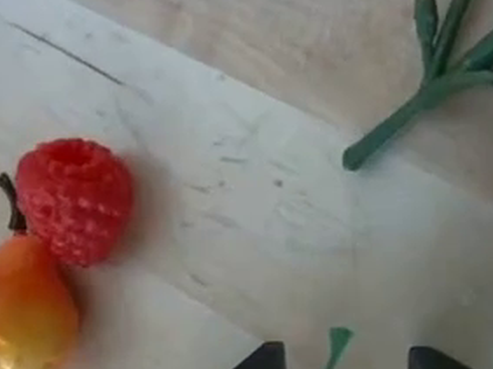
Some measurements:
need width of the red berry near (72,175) A grasp on the red berry near (72,175) requires a jaw opening of about 2.4 cm.
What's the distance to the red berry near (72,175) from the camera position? In camera coordinates, the red berry near (72,175) has a depth of 10.9 cm.
